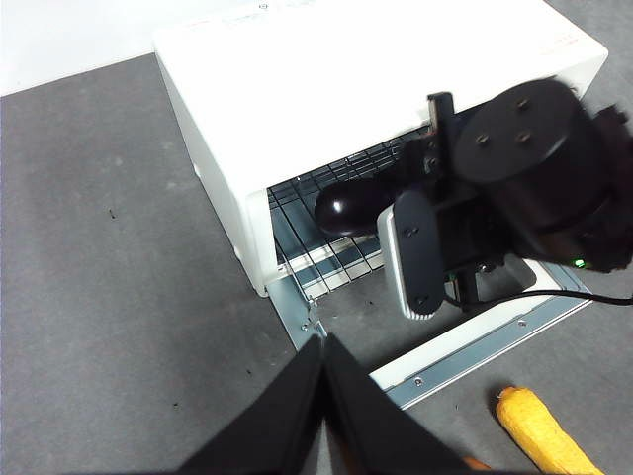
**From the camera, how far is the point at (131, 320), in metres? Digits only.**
0.48

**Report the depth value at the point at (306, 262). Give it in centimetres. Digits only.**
45

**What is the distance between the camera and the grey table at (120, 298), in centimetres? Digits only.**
49

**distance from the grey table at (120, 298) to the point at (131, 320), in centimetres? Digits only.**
3

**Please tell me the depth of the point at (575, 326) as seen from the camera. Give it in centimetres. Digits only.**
48

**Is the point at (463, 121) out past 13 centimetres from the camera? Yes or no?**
Yes.

